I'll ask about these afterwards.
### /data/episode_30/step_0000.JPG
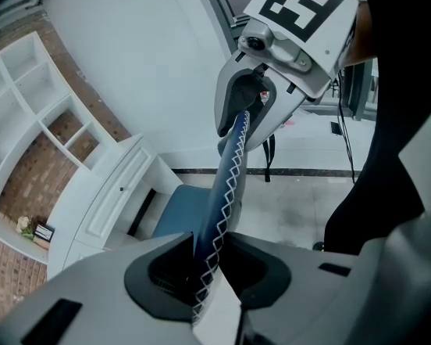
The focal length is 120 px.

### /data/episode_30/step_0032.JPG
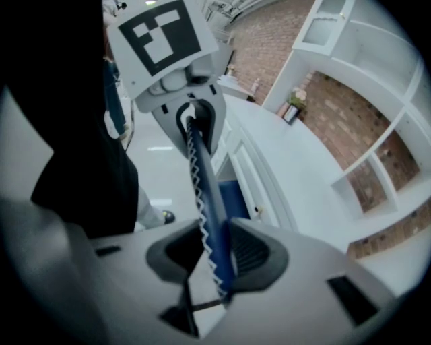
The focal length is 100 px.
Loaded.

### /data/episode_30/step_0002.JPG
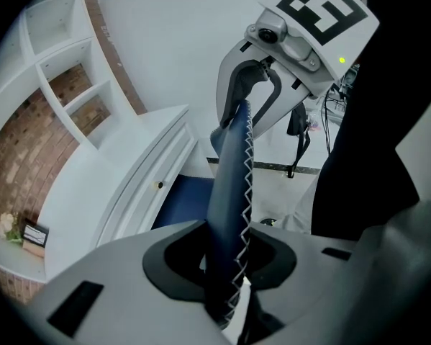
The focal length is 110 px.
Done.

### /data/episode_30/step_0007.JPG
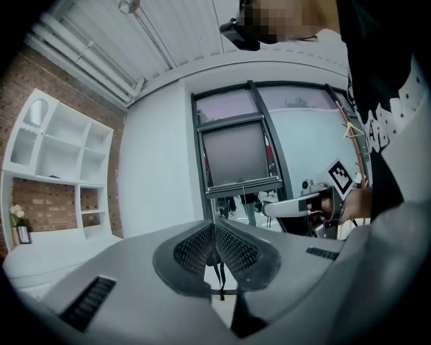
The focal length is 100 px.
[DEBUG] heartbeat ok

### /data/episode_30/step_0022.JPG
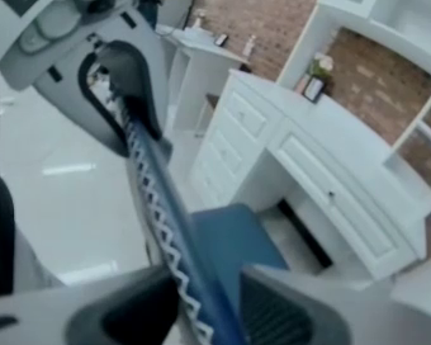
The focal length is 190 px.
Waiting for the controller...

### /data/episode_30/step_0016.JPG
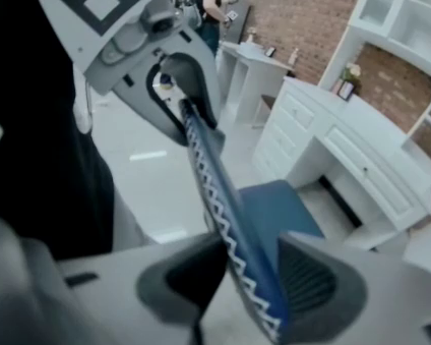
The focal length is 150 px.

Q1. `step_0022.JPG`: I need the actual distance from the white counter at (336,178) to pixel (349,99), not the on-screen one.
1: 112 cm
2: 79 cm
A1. 2

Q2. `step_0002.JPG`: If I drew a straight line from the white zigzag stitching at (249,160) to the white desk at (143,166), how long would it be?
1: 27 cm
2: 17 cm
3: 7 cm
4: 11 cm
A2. 1

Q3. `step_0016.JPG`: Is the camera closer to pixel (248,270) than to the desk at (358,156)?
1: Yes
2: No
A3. 1

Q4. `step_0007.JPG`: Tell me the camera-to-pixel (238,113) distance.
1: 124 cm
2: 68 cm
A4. 1

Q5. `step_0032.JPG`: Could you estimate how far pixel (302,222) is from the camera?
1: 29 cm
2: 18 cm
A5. 2

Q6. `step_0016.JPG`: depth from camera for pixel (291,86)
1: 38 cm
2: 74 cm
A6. 2

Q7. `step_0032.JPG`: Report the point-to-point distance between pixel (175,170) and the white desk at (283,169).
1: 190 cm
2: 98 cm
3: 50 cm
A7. 2

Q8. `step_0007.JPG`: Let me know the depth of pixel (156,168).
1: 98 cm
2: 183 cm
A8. 1

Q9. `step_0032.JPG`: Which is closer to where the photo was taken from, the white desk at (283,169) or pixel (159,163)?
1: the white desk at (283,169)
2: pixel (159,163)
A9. 1

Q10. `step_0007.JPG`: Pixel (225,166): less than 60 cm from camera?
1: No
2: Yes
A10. 1

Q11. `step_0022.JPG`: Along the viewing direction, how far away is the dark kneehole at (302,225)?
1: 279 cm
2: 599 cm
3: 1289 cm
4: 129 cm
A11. 4

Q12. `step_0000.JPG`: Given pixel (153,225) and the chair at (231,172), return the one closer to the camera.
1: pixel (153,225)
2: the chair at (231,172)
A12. 2

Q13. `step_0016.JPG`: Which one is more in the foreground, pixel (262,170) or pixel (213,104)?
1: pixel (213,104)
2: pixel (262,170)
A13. 1

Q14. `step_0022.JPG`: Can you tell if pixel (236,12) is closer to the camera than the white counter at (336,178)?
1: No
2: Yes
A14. 1

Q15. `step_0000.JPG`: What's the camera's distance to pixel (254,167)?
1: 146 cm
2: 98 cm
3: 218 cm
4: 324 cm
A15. 2

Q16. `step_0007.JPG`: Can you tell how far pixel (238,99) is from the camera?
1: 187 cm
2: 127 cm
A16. 2

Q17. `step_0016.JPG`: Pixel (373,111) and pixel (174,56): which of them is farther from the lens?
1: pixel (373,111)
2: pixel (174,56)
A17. 1

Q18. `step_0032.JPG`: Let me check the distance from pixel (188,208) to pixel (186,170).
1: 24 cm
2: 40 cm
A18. 2

